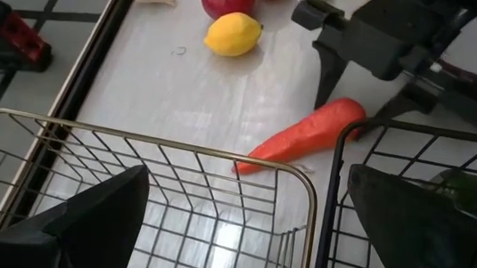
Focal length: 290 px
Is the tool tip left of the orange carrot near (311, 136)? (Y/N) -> Y
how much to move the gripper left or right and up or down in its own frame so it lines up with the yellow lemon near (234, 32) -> 0.1 inches to the right / 1.8 inches up
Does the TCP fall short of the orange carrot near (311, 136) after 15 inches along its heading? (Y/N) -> N
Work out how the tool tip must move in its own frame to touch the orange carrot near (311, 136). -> 3.1 inches to the right / 2.0 inches down / 6.8 inches forward
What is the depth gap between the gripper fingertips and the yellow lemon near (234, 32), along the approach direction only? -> 10.6 inches
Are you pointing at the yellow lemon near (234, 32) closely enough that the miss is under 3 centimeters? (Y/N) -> N
